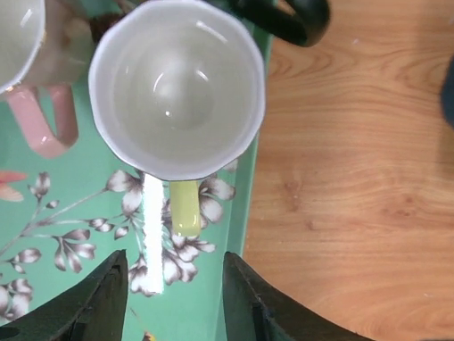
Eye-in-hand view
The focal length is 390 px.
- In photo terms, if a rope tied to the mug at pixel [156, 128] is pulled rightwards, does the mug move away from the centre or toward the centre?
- Toward the centre.
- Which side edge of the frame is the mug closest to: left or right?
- Left.
